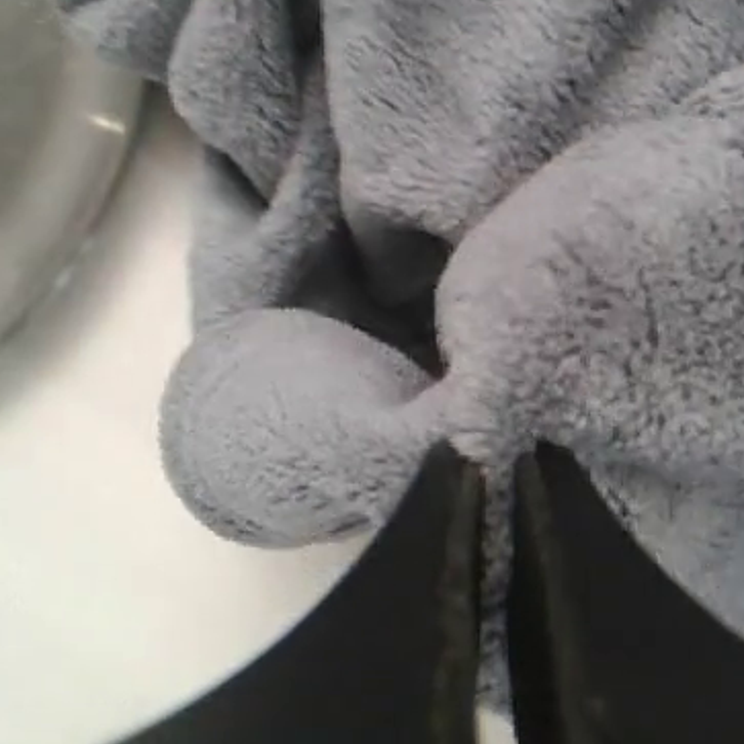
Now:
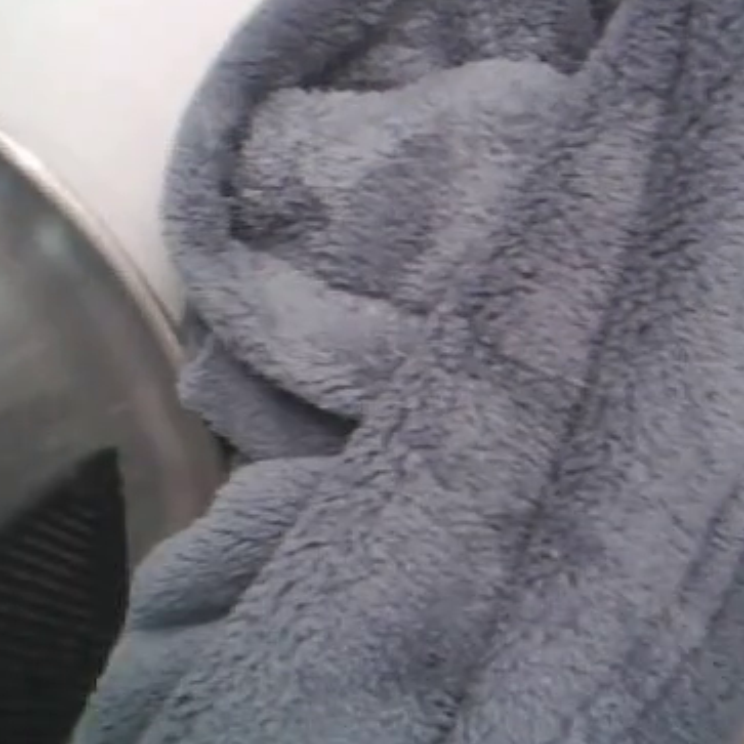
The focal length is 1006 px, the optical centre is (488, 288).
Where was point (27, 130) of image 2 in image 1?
out of view
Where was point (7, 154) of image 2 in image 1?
out of view
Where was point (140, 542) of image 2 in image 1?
on the gripper
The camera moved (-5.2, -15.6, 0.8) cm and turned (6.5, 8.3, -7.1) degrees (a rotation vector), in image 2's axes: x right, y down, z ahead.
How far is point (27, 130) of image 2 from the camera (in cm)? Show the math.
Same point in image 1: out of view, so can't triangulate
Depth by eye ~ 21.9 cm
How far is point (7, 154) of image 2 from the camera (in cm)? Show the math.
Same point in image 1: out of view, so can't triangulate
Depth by eye ~ 21.4 cm
